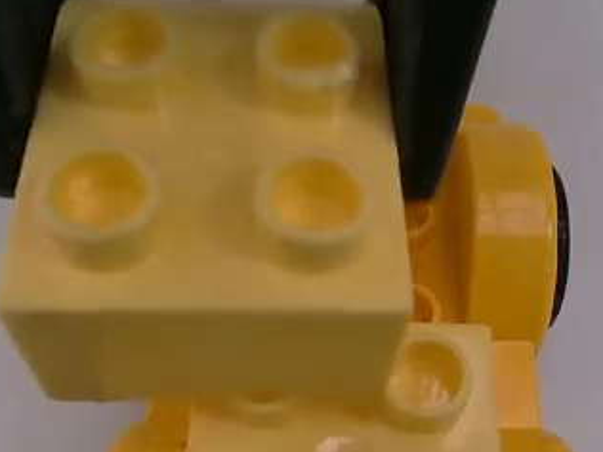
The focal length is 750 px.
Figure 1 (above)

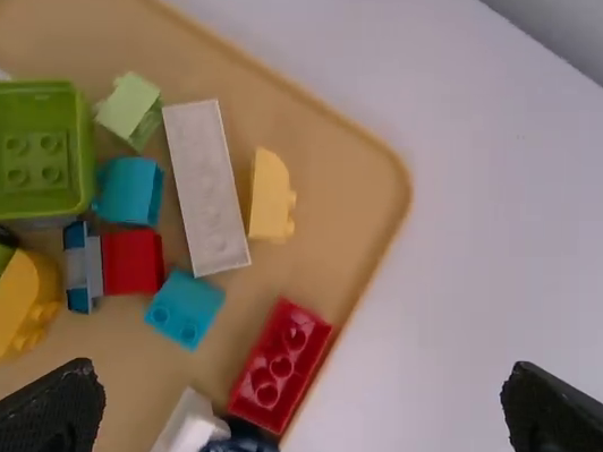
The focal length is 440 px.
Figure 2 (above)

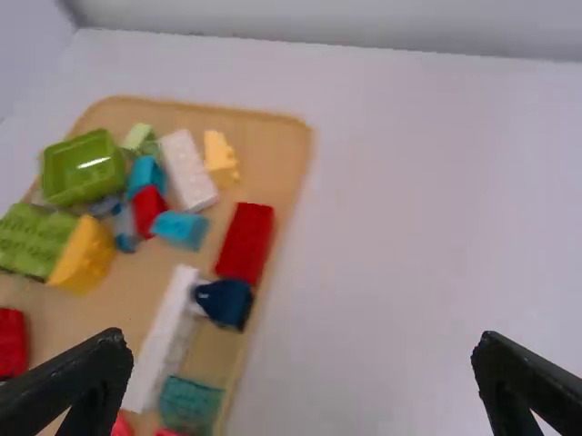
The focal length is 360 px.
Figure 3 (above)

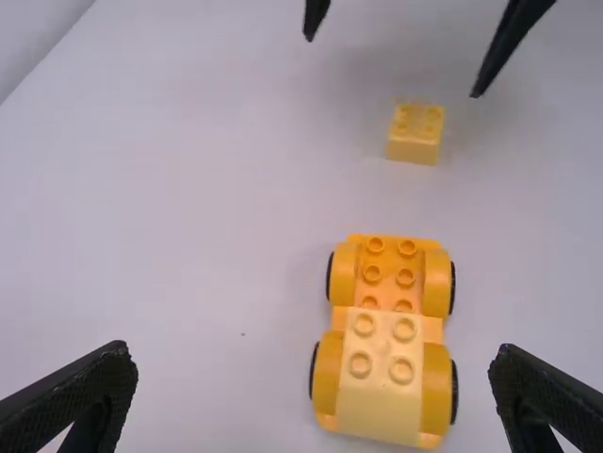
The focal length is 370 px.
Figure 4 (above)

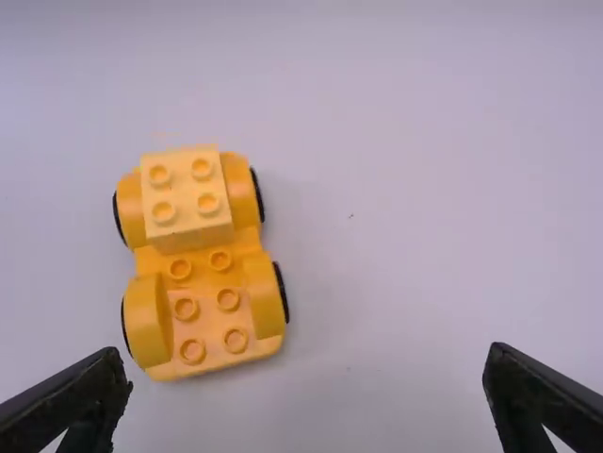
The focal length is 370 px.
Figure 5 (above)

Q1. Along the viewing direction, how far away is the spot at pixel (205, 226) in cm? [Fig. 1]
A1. 6.2 centimetres

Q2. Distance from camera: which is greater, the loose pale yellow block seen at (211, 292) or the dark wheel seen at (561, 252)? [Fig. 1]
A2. the dark wheel

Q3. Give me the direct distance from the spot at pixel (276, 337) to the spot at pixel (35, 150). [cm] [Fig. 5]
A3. 16.3 centimetres

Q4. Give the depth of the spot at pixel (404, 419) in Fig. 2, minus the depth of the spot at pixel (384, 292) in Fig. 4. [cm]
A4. 9.5 centimetres

